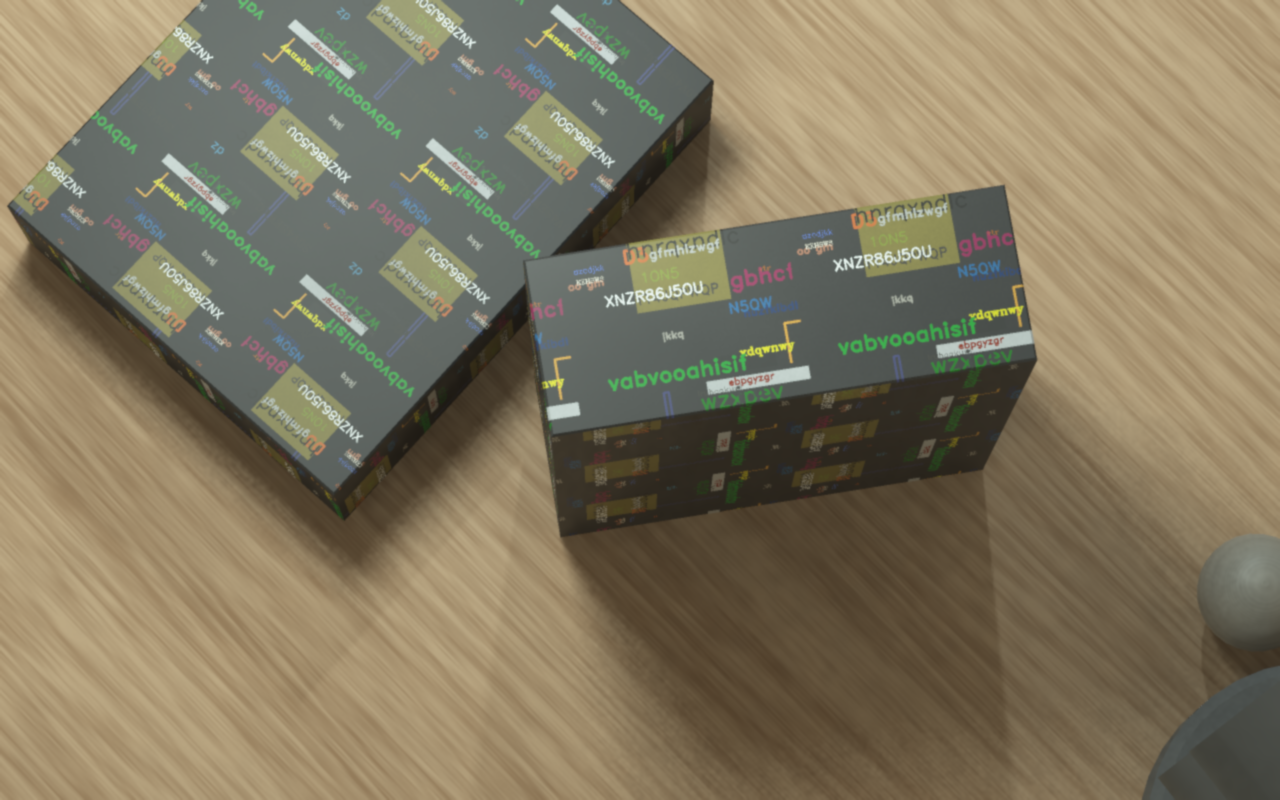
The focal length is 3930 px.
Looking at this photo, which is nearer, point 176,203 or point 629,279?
point 629,279

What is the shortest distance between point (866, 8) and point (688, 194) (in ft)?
0.327

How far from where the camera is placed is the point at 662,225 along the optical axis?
1478mm

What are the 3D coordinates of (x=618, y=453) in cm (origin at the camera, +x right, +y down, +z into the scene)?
(-0.7, 1.8, 130.9)

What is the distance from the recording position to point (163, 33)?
4.894 feet

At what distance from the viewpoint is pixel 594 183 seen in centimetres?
142.3

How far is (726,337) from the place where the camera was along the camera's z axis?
4.162 ft

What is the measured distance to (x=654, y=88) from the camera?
143.1 cm

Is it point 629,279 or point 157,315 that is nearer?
point 629,279

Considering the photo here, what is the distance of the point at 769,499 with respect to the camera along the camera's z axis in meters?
1.446

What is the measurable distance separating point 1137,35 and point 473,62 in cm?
25.8

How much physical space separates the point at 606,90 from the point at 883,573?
205 millimetres

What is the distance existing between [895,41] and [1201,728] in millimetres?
288

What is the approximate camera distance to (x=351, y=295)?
1.415m

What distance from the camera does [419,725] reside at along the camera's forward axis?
4.722ft

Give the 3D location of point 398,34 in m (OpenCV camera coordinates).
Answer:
(-0.088, -0.133, 1.434)
